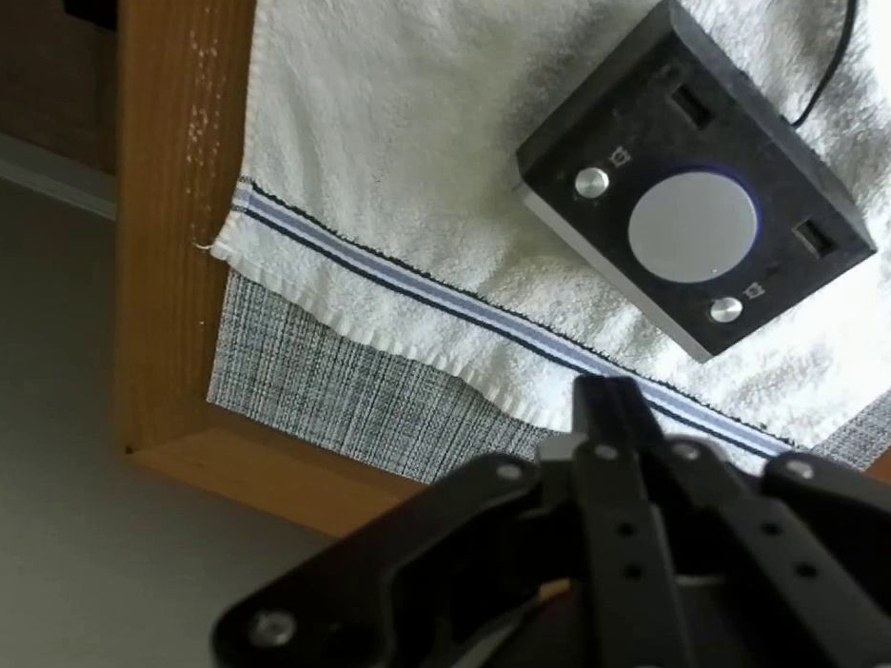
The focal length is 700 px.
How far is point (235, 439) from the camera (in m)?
0.415
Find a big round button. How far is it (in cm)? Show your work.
Location: (694, 225)
Opposite edges: (627, 227), (758, 227)
Size in the image = 758 - 627 = 131 px
True size ≈ 4.0 cm
Distance from the camera = focal length · true size / size in the image = 700 · 4.0 / 131 = 21.4 cm
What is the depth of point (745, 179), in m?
0.211
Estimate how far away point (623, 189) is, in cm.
21.8
